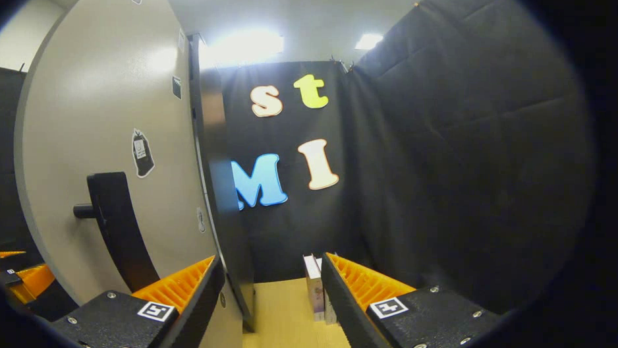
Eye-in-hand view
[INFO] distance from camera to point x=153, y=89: 18.4 cm
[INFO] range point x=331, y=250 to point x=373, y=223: 25.9 cm
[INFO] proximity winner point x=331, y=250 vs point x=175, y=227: point x=175, y=227
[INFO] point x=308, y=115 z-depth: 117.7 cm
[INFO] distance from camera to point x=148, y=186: 16.5 cm
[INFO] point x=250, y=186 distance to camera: 98.0 cm
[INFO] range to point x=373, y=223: 98.5 cm
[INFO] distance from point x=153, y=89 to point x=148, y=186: 13.7 cm
